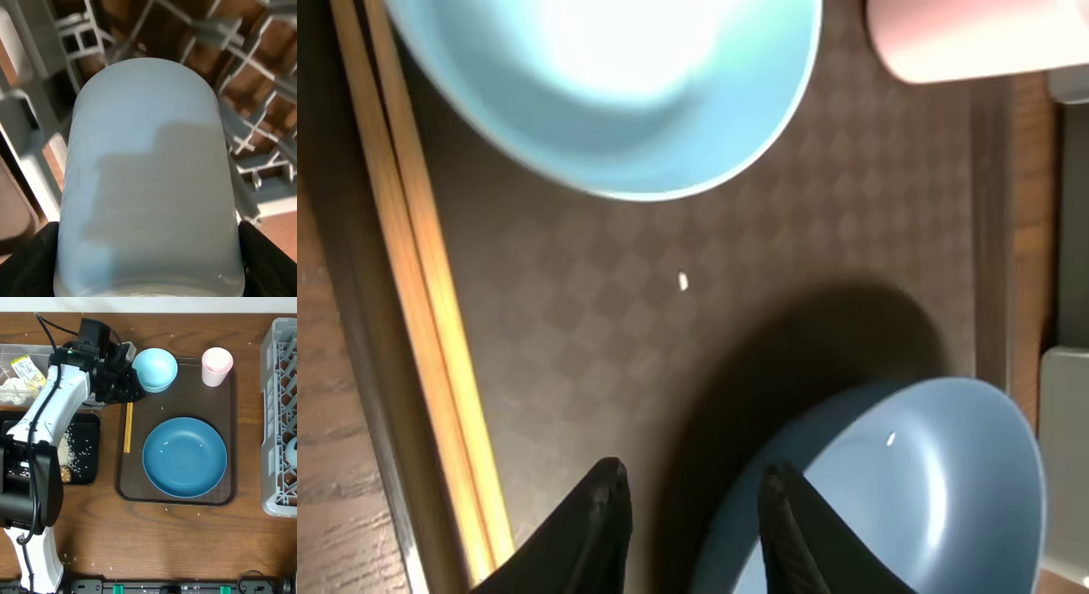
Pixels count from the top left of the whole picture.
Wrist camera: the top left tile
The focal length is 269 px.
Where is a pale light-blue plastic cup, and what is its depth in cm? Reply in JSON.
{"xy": [145, 156], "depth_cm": 8.1}
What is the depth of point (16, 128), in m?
0.130
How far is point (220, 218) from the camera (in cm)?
8.0
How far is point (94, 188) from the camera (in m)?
0.079
